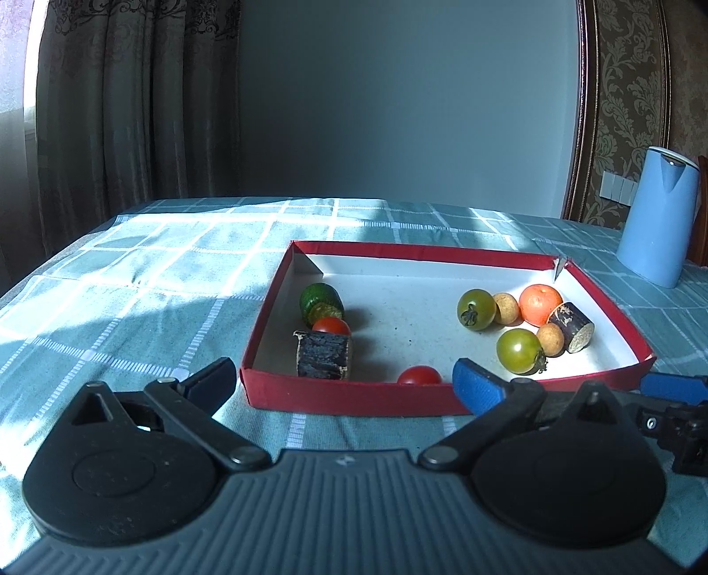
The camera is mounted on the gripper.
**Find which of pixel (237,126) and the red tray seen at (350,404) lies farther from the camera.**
pixel (237,126)

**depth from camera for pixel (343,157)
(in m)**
1.128 metres

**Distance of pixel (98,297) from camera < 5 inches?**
nope

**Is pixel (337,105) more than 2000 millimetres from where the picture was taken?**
nope

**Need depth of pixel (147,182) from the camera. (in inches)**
31.1 inches

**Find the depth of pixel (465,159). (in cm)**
101.2 centimetres

